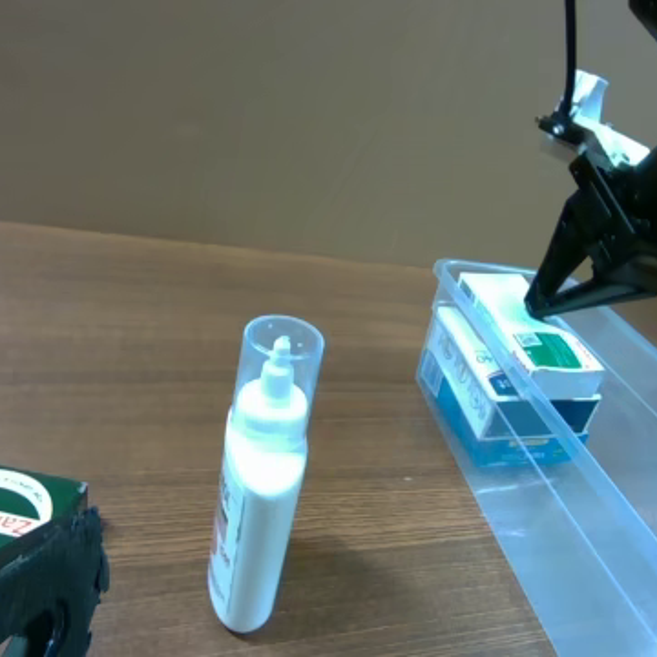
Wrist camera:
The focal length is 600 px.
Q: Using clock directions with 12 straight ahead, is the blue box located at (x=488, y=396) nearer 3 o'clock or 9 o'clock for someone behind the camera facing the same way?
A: 3 o'clock.
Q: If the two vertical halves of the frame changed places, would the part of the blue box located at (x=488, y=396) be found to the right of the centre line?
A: No.
